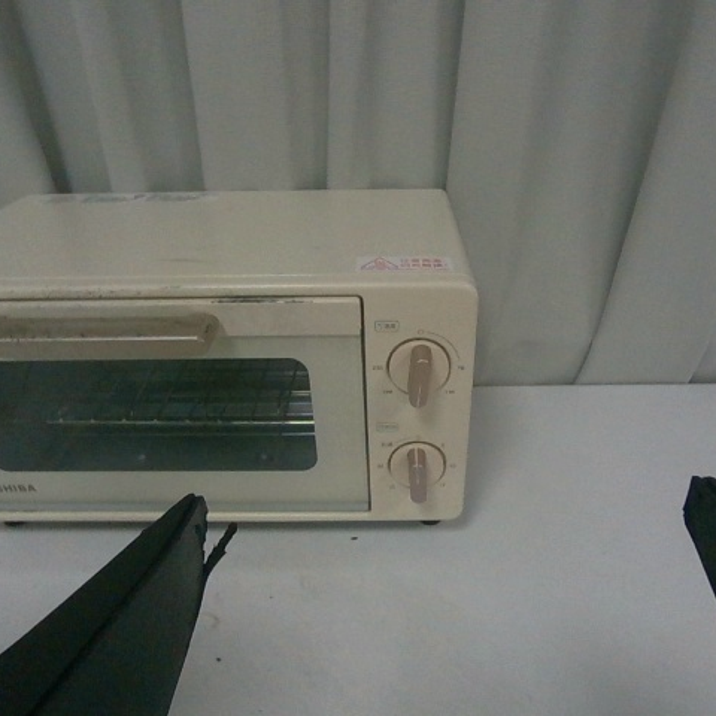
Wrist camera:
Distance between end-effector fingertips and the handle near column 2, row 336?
Roughly 29.5 centimetres.
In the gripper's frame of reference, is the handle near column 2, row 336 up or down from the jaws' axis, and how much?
Down: 7.2 centimetres.
